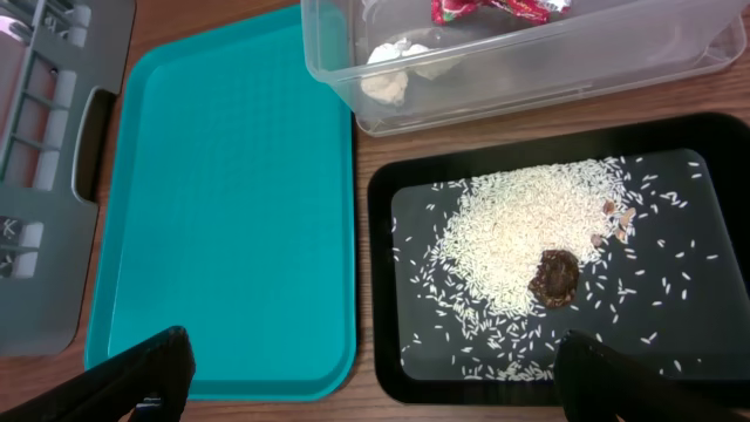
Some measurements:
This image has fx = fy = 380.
[INFO] TCP correction for the black tray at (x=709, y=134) (inches): right: 9.5 / up: 0.3
[INFO] forward distance from the fingertips along the gripper's axis to the black tray (inches): 7.8
